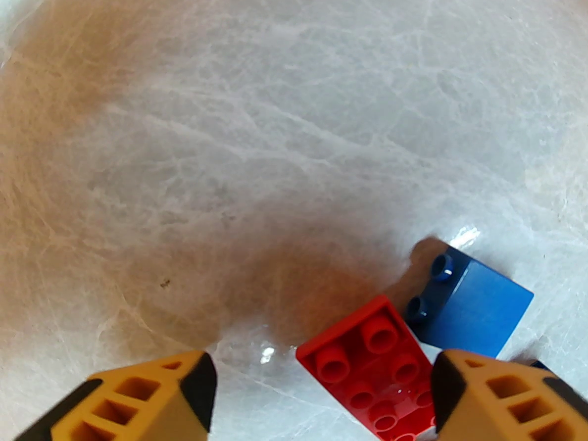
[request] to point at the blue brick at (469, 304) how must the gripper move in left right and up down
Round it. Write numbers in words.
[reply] Right six centimetres, up one centimetre.
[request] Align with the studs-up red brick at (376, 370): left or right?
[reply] Right.
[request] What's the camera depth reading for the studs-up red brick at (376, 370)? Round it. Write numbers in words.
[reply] Nine centimetres.
